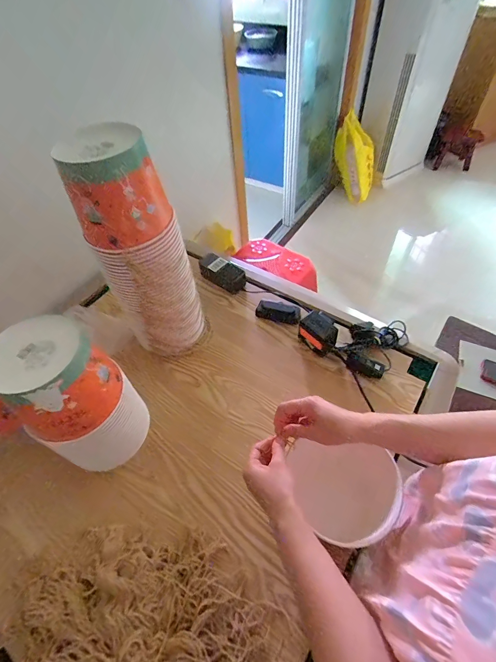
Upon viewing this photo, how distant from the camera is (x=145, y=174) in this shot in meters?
0.51

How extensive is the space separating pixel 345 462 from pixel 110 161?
654 millimetres

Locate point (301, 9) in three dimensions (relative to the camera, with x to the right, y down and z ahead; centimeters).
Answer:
(25.1, -149.7, 155.6)

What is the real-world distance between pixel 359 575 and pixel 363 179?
2.40 metres

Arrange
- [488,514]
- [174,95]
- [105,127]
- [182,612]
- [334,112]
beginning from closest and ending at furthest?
[488,514]
[182,612]
[105,127]
[174,95]
[334,112]

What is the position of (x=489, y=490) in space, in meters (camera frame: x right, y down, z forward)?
(0.221, 0.146, 0.306)

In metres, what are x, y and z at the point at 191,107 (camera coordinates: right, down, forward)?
(-0.212, -0.842, 1.259)

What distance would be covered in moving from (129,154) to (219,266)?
41.9 cm

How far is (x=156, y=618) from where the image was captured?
45.7 cm

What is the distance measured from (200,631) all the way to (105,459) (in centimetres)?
31.3

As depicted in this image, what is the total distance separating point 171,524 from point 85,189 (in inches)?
21.26

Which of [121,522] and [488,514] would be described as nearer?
[488,514]

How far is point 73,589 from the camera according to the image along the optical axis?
0.49 meters

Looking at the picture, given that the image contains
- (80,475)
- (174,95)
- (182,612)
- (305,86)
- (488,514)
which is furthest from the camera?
(305,86)

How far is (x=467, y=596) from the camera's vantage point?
26.2cm

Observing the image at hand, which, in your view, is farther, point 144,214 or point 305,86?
point 305,86

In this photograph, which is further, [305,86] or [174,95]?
[305,86]

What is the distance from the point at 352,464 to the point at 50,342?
578mm

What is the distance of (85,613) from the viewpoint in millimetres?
464

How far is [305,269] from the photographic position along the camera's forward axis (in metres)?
1.20

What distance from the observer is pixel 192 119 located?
1.30 meters

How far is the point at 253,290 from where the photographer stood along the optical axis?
0.87 meters

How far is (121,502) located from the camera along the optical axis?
59.1cm
